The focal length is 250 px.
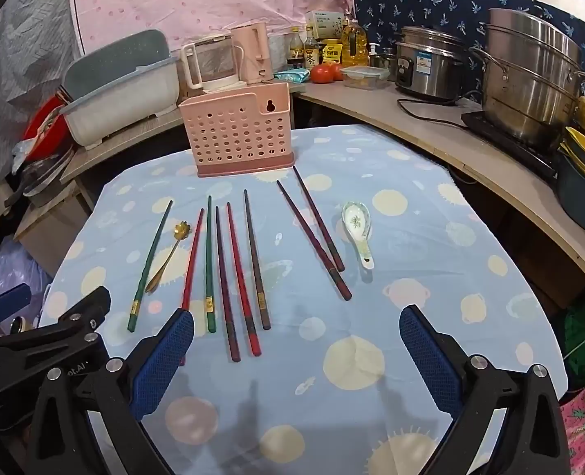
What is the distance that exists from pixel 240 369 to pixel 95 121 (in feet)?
2.582

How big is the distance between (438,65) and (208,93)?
0.738 meters

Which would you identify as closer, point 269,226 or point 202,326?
point 202,326

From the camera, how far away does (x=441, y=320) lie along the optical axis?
0.216 metres

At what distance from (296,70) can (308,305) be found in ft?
3.319

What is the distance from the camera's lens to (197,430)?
0.520 feet

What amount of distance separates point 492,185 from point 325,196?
307 millimetres

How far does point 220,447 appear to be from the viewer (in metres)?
0.148

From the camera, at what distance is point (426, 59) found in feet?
1.837

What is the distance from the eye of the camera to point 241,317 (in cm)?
24.2

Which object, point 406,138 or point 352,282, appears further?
point 406,138

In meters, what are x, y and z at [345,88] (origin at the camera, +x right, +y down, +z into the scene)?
(0.184, -0.526, 0.768)

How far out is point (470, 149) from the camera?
0.419 m

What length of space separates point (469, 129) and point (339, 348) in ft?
2.074

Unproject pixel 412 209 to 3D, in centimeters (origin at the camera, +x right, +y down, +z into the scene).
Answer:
(17.3, -4.1, 33.5)

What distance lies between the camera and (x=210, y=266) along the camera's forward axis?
29.1cm

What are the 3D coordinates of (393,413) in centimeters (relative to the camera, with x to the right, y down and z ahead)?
(8.3, 14.5, 16.0)

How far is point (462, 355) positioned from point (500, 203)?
547mm

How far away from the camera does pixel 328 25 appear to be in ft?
3.047

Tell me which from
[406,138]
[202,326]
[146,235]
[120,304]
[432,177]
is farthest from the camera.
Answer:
[406,138]

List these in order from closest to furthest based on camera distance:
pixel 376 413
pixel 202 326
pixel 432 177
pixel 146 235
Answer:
1. pixel 376 413
2. pixel 202 326
3. pixel 146 235
4. pixel 432 177

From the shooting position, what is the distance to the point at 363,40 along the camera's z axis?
2.510 feet

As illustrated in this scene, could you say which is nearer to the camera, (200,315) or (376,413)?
(376,413)
